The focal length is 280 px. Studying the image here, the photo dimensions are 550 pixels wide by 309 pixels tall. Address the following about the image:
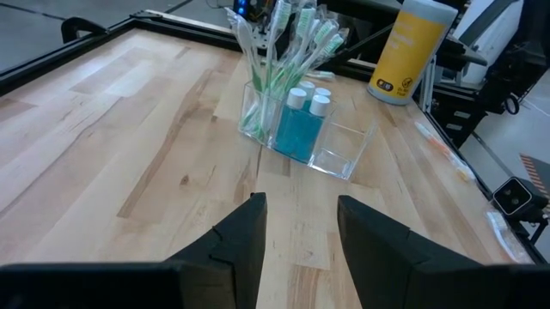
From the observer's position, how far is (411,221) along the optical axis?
0.315m

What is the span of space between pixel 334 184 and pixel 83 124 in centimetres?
29.5

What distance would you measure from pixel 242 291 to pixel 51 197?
10.20 inches

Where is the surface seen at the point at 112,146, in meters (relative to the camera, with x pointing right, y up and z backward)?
(-0.179, 0.012, -0.299)

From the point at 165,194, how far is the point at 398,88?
0.510 meters

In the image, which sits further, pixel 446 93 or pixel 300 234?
pixel 446 93

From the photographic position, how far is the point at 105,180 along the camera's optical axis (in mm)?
268

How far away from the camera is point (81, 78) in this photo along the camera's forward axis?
369 millimetres

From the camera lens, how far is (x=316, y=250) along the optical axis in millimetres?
261

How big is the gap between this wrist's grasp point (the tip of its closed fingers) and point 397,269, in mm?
50

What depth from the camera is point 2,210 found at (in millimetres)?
227

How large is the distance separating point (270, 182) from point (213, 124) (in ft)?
0.375

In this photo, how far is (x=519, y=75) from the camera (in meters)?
0.797

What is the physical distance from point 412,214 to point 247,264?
0.975 feet

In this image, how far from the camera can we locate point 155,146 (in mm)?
311

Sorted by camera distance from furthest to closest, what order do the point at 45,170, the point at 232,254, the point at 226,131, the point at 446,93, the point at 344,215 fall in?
1. the point at 446,93
2. the point at 226,131
3. the point at 45,170
4. the point at 344,215
5. the point at 232,254

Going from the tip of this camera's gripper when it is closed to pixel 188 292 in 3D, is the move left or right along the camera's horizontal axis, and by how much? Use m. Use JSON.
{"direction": "left", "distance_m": 0.022}

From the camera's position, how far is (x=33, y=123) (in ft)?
0.982

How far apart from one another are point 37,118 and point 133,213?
0.174m

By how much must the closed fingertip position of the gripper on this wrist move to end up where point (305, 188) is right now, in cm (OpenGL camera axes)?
(2.1, -1.6, -20.3)

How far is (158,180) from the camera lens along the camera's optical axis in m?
0.280

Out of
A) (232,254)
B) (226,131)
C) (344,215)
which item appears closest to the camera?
(232,254)

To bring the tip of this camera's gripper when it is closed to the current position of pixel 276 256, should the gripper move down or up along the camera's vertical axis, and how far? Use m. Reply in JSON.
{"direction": "down", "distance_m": 0.070}

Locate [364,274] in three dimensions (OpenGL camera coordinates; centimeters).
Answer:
(2.6, -3.5, -8.2)

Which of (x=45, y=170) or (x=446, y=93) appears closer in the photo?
(x=45, y=170)

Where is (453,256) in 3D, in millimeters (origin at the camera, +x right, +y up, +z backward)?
(39, -22, -61)

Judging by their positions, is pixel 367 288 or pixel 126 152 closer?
pixel 367 288
